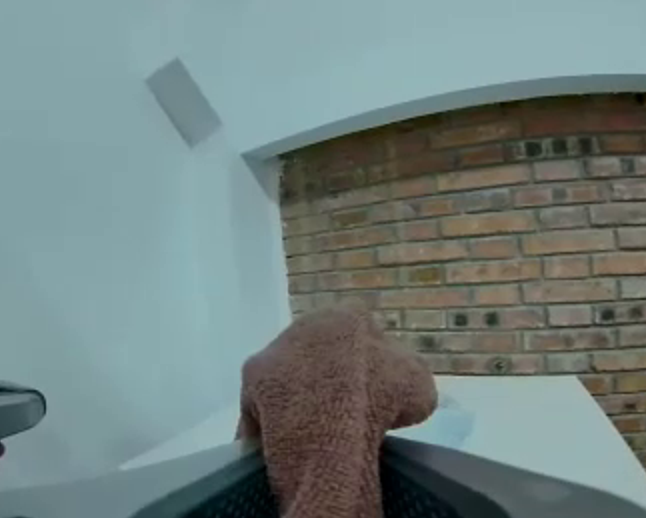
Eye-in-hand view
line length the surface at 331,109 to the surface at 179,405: 915 mm.
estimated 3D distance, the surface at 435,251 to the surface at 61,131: 983 mm.
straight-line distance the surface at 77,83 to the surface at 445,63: 904 mm.
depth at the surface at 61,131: 568 mm.
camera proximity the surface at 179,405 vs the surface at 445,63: The surface at 445,63.
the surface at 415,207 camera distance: 800 mm.
